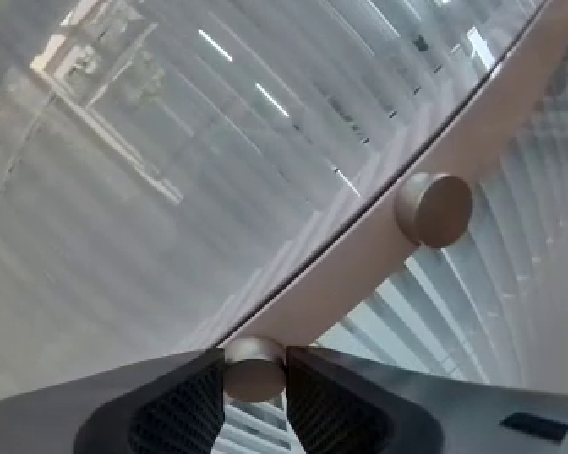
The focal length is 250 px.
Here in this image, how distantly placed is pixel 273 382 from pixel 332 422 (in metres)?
0.03

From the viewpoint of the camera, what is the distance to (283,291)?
0.11 meters

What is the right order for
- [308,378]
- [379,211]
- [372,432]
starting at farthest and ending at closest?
1. [379,211]
2. [308,378]
3. [372,432]

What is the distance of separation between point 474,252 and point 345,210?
0.363ft

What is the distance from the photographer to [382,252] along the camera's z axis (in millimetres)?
118

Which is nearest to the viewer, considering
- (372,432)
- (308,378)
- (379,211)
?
(372,432)

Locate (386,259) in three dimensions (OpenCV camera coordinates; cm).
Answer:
(4.9, 1.5, 12.0)

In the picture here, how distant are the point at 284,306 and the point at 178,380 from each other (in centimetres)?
5.4

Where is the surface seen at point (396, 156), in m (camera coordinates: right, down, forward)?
(0.050, -0.031, 0.108)

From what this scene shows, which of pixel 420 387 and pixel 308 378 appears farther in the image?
pixel 308 378

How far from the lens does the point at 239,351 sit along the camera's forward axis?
0.320 feet

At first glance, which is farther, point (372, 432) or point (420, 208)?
point (420, 208)

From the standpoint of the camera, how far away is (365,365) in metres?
0.08

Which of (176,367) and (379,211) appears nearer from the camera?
(176,367)

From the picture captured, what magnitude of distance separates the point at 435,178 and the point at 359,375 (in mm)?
86

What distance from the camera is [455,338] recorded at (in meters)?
0.17

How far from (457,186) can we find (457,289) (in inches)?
3.46

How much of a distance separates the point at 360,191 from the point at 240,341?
0.08 m

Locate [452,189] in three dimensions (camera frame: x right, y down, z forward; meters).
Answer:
(0.075, -0.016, 0.105)

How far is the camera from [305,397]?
0.290 ft

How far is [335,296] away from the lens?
0.12m

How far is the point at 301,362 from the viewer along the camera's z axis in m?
0.09

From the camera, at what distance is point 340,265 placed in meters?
0.12
